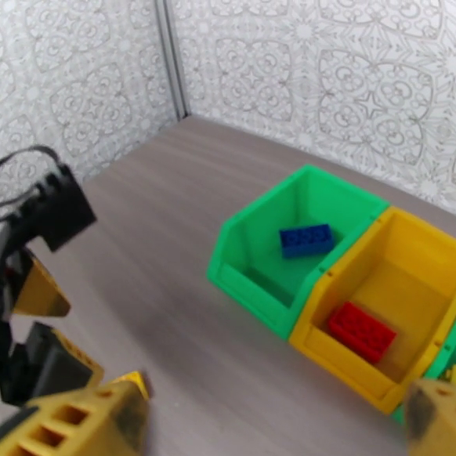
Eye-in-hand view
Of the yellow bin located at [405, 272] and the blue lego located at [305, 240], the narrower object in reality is the blue lego.
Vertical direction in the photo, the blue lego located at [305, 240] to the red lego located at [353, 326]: down.
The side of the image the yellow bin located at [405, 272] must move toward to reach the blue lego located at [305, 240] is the left.
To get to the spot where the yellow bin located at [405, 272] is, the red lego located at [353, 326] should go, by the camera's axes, 8 cm to the right, 5 cm up and 6 cm forward.
